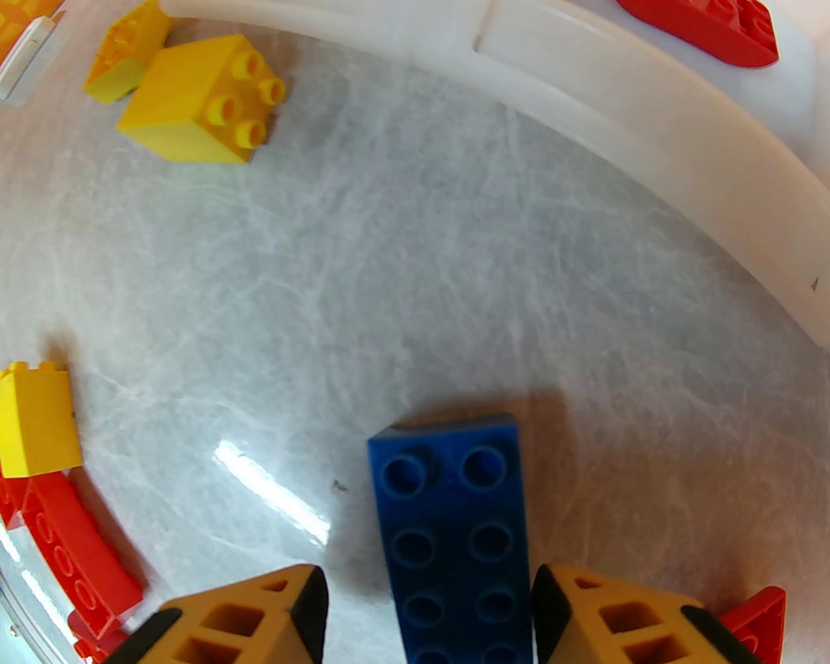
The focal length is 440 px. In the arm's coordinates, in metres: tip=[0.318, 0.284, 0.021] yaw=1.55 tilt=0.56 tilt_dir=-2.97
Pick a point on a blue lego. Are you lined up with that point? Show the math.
Blue lego: pixel (448, 482)
Going straight down, the gripper lands at: (428, 572)
Offset right in the image ≈ 0.005 m
Offset up in the image ≈ 0.023 m
Image right, in the arm's axes = (cos(yaw), sin(yaw)) = (cos(1.55), sin(1.55)) = (0.021, 1.000)
Image up, in the arm's axes = (-sin(yaw), cos(yaw)) = (-1.000, 0.021)
Move = offset right × image right + offset up × image up = 0.005 × (0.021, 1.000) + 0.023 × (-1.000, 0.021) = (-0.023, 0.005) m
Target = tip + move = (0.318, 0.284) + (-0.023, 0.005) = (0.295, 0.289) m
Distance to move = √((-0.023)² + 0.005²) = 0.024 m
Lined up (within 0.02 m)? 0.024 ≥ 0.02, so no
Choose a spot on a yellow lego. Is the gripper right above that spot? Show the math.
Yellow lego: pixel (205, 98)
Going straight down, the gripper lands at: (428, 572)
Offset right in the image ≈ -0.056 m
Offset up in the image ≈ 0.117 m
Image right, in the arm's axes = (cos(yaw), sin(yaw)) = (cos(1.55), sin(1.55)) = (0.021, 1.000)
Image up, in the arm's axes = (-sin(yaw), cos(yaw)) = (-1.000, 0.021)
Move = offset right × image right + offset up × image up = -0.056 × (0.021, 1.000) + 0.117 × (-1.000, 0.021) = (-0.118, -0.054) m
Target = tip + move = (0.318, 0.284) + (-0.118, -0.054) = (0.200, 0.230) m
Distance to move = √((-0.118)² + (-0.054)²) = 0.130 m
Lined up (within 0.02 m)? 0.130 ≥ 0.02, so no
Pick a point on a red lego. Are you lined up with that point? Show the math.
Red lego: pixel (99, 589)
Going straight down, the gripper lands at: (428, 572)
Offset right in the image ≈ -0.118 m
Offset up in the image ≈ -0.032 m
Image right, in the arm's axes = (cos(yaw), sin(yaw)) = (cos(1.55), sin(1.55)) = (0.021, 1.000)
Image up, in the arm's axes = (-sin(yaw), cos(yaw)) = (-1.000, 0.021)
Move = offset right × image right + offset up × image up = -0.118 × (0.021, 1.000) + (-0.032) × (-1.000, 0.021) = (0.030, -0.119) m
Target = tip + move = (0.318, 0.284) + (0.030, -0.119) = (0.348, 0.165) m
Distance to move = √(0.030² + (-0.119)²) = 0.123 m
Lined up (within 0.02 m)? 0.123 ≥ 0.02, so no
